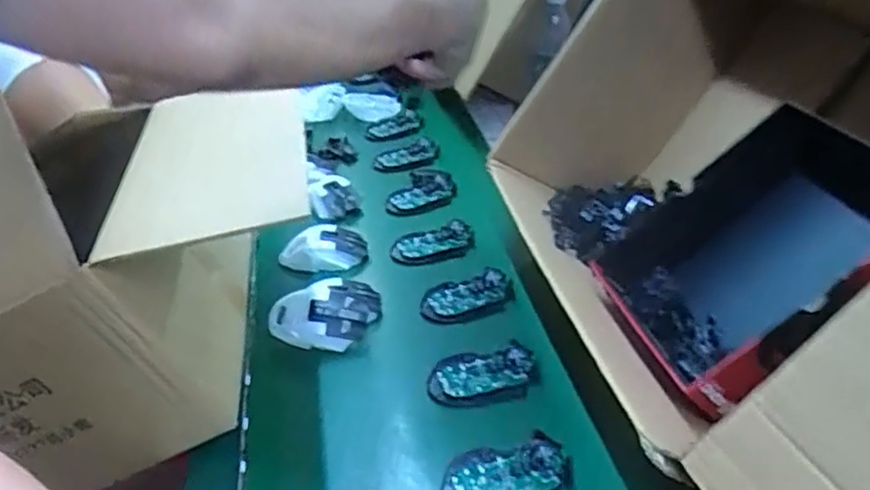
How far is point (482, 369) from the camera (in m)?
0.689
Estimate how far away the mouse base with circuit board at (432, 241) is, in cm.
92.2
